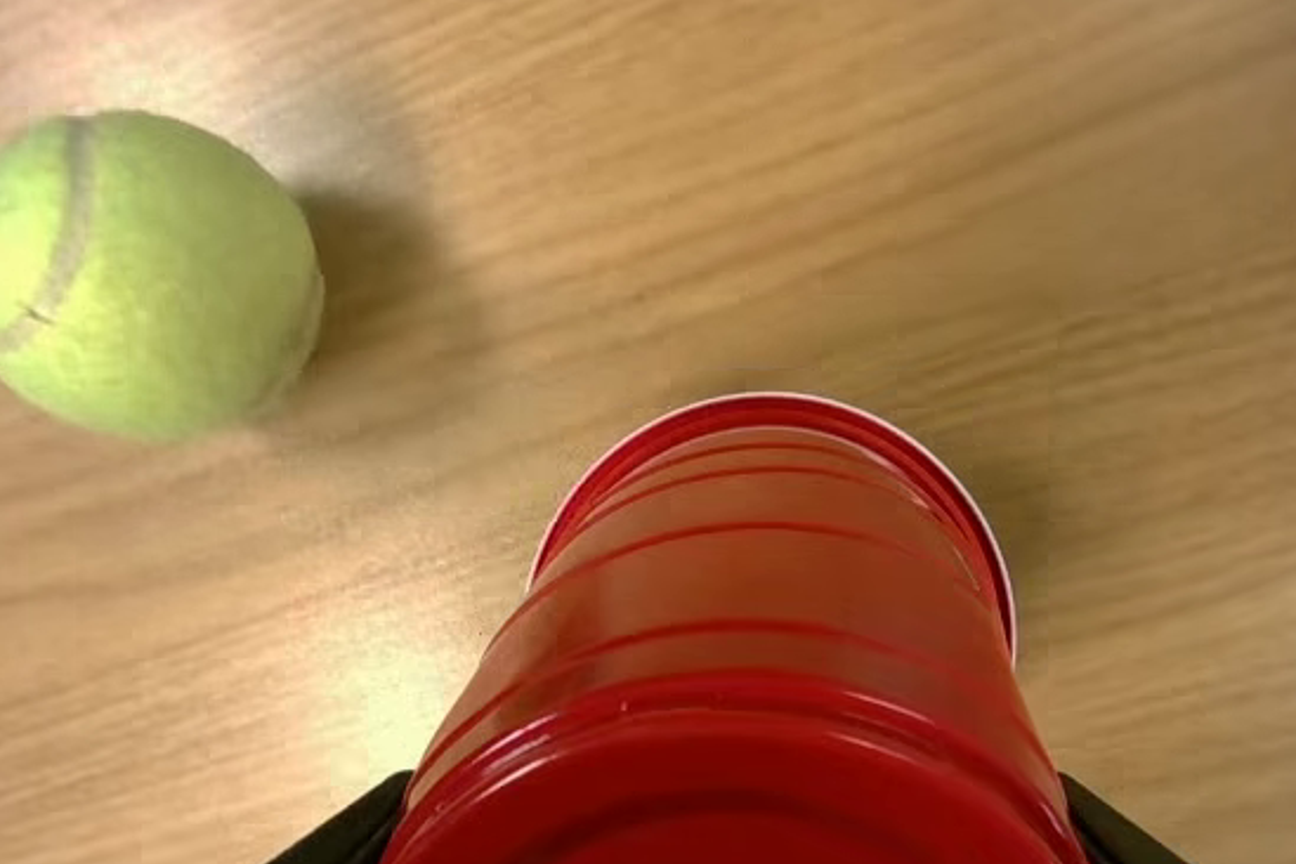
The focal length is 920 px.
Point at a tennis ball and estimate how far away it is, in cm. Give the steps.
Location: (156, 282)
Opposite edges: (155, 116), (155, 440)
Size in pixels = 440 − 116 = 324 px
Real size ≈ 6.2 cm
Distance from the camera = focal length × real size ÷ size in pixels = 920 × 6.2 ÷ 324 = 17.6 cm
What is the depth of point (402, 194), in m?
0.214
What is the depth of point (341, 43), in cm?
21.2
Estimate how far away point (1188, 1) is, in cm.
19.5
